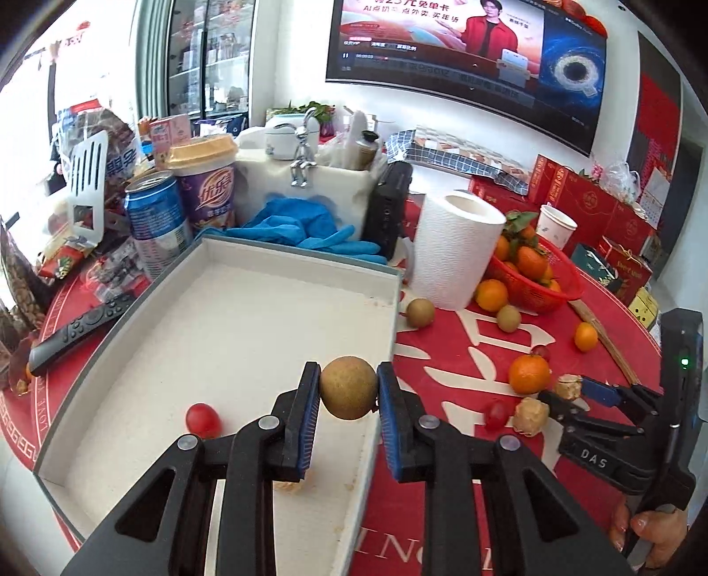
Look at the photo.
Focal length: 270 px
- point <161, 166> observed depth (millimetres): 247
- depth gap point <407, 76> vs the white tray at <248, 319> (millimetres): 990
- line length the brown round fruit at <348, 393> to the white tray at <248, 319> (millimetres): 148
- the brown round fruit at <348, 393> z distance from camera (millimetres): 101
- range to point <389, 145> (millimetres): 1408
- farther from lens, point <179, 164> or point <322, 423>: point <179, 164>
- more distant: point <551, 257> or point <332, 504>: point <551, 257>
